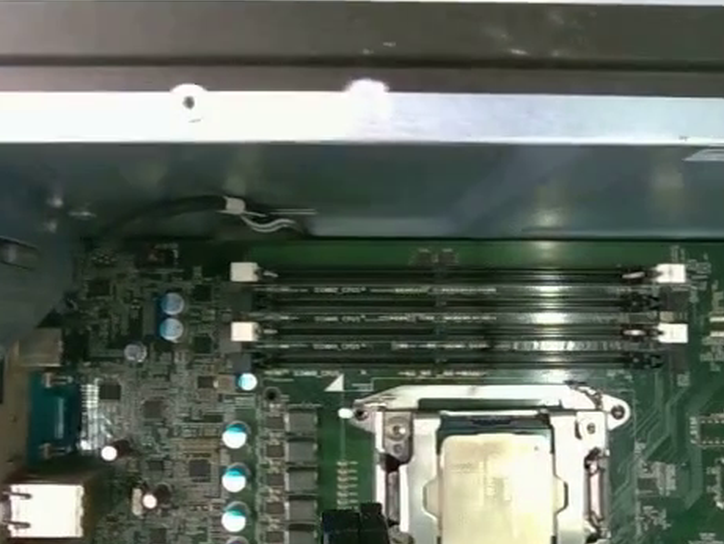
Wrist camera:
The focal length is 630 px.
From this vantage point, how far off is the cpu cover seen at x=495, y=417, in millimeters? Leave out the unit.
224
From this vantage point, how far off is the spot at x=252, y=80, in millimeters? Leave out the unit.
81
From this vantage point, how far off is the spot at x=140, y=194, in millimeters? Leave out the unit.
162
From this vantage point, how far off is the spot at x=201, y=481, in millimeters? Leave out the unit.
217
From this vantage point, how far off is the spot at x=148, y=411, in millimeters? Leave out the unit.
217
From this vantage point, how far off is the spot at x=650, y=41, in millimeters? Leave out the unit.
84
